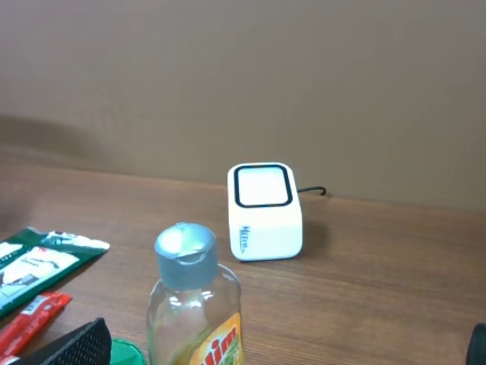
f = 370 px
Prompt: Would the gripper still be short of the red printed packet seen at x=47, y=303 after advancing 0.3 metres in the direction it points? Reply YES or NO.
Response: NO

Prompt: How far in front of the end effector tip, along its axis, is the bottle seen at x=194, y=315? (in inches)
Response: 3.3 inches

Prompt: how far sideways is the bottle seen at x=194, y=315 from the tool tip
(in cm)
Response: Left 5.1 centimetres

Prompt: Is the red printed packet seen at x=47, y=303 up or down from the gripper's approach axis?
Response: Down

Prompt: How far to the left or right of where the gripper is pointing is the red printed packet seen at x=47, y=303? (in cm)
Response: Left 24.8 centimetres

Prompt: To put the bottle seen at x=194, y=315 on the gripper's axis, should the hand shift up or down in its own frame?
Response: Down

